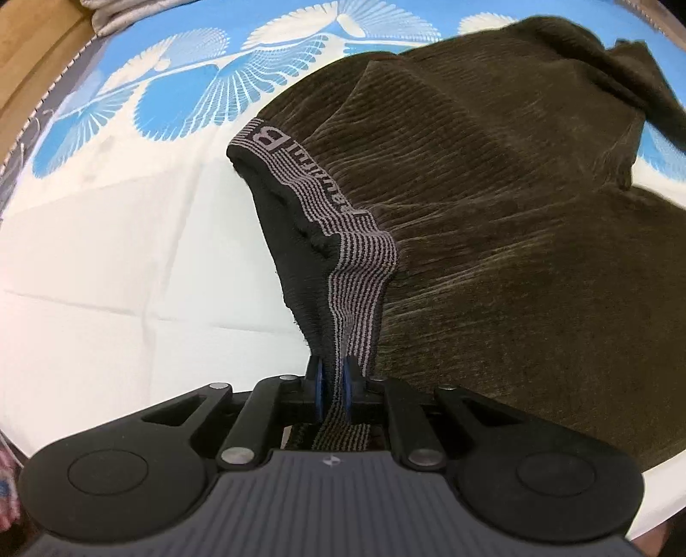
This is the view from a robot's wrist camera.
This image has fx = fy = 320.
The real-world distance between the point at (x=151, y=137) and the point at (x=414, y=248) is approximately 32.8 centimetres.
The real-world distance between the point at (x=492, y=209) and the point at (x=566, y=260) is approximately 6.3 centimetres.
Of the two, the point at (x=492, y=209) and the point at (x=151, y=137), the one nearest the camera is the point at (x=492, y=209).
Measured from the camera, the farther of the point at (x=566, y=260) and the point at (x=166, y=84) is the point at (x=166, y=84).
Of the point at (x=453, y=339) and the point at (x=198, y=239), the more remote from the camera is the point at (x=198, y=239).
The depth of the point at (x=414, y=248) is 18.5 centimetres.
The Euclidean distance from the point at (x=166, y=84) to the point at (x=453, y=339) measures 47.0 centimetres.
